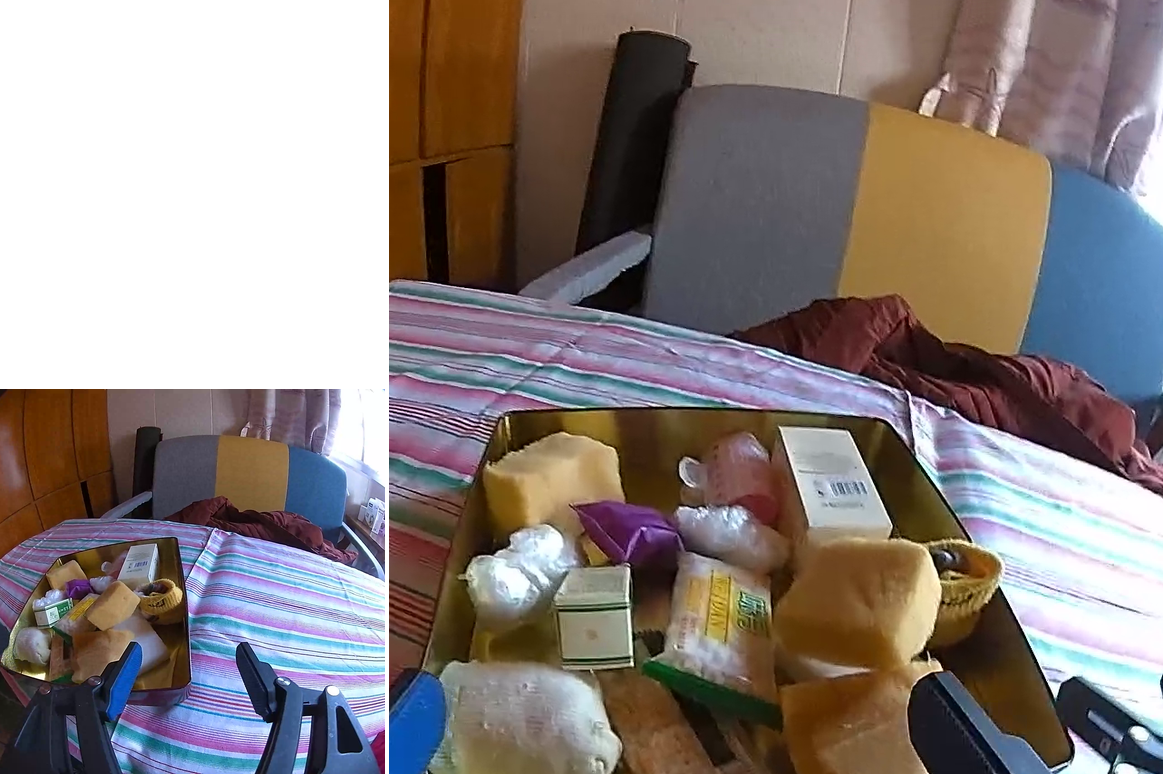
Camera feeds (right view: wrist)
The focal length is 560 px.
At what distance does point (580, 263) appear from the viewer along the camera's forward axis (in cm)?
87.5

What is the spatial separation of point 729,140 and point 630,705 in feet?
3.442

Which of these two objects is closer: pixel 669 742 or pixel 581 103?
pixel 669 742

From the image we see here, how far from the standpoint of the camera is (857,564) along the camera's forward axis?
22.8cm

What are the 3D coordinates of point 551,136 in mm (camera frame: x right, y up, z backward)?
(-545, 691, -1290)

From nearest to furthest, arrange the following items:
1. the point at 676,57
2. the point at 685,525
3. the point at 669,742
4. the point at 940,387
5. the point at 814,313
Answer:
the point at 669,742, the point at 685,525, the point at 940,387, the point at 814,313, the point at 676,57

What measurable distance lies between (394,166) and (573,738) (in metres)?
1.138

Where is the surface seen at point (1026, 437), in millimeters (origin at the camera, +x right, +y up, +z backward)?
(315, -48, -650)

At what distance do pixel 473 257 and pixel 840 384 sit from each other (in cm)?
104.7

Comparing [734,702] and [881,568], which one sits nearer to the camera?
[734,702]

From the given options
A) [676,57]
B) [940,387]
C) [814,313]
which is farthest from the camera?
[676,57]

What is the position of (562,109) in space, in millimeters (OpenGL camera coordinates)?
(-507, 755, -1259)

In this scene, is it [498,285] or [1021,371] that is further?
[498,285]

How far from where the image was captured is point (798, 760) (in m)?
0.174

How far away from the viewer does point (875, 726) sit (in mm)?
181

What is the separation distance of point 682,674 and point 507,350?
0.434 metres

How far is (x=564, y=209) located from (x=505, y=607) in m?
1.357

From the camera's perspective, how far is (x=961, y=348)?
28.78 inches

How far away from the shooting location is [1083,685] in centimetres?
15.7

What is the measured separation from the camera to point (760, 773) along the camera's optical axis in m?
0.178

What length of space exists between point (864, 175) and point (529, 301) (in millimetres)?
672

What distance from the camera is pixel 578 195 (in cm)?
134.9

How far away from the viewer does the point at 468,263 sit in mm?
1177
